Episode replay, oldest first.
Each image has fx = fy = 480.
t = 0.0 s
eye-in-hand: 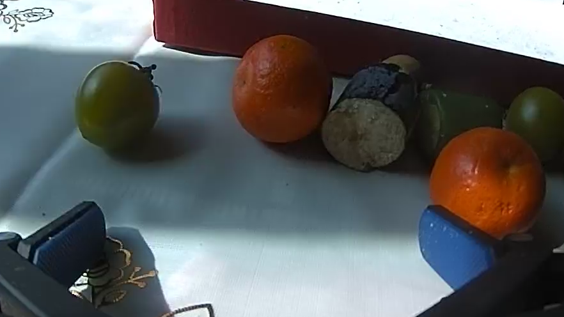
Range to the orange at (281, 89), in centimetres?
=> Approximately 18 cm.
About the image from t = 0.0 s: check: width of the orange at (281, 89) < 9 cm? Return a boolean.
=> True
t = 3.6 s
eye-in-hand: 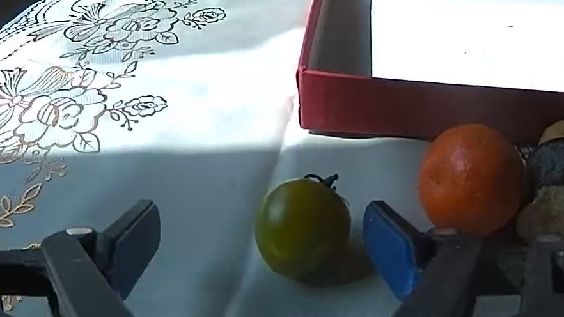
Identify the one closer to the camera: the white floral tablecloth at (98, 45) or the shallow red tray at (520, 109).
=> the shallow red tray
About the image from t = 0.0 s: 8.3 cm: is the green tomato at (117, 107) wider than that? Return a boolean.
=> False
